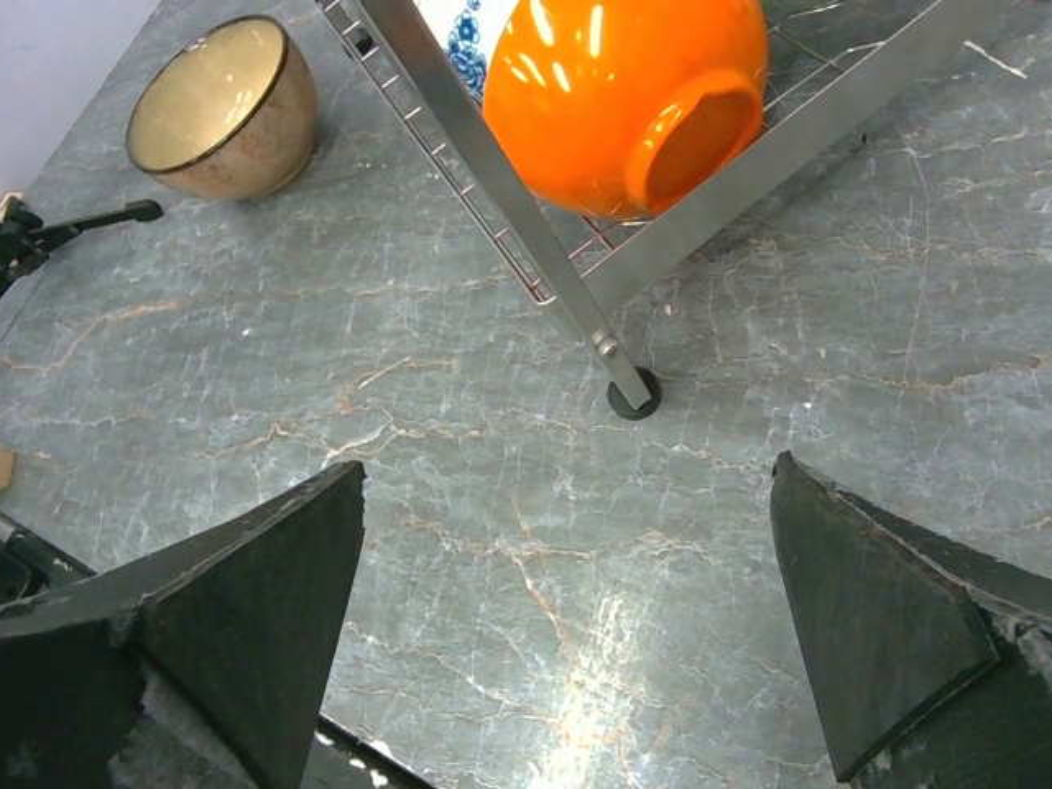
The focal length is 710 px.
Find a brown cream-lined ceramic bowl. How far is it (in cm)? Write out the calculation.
Location: (201, 160)
Endpoints: (150, 174), (306, 67)
Size in the image = √((306 - 150)² + (174 - 67)²) = 189 px
Physical size ≈ 12.2 cm
Depth = focal length × physical size / size in the image = 710 × 12.2 / 189 = 45.8 cm
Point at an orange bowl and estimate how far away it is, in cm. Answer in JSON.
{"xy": [627, 78], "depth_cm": 22.8}
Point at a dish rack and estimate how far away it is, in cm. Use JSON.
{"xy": [845, 83], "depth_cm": 25.7}
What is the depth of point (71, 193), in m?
0.60
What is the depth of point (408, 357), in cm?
37.8
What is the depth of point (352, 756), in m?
0.30
